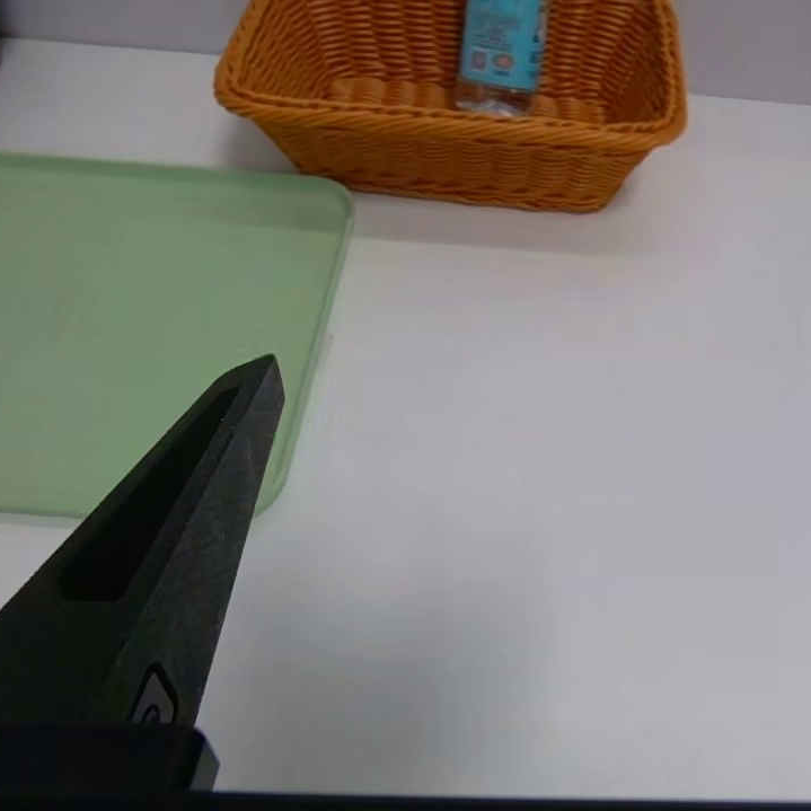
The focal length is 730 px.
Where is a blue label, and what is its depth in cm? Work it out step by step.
Position in the image: (502, 56)
Endpoints: (463, 37), (544, 46)
Size in pixels = sqrt((544 - 463)**2 + (46 - 37)**2) = 81 px
Physical size ~ 5.5 cm
Distance = focal length * physical size / size in pixels = 730 * 5.5 / 81 = 49.6 cm
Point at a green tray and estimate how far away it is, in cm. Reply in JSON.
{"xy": [20, 299], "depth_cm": 44.7}
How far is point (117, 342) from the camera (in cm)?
43.2
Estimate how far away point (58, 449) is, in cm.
39.0
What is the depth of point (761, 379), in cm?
44.1
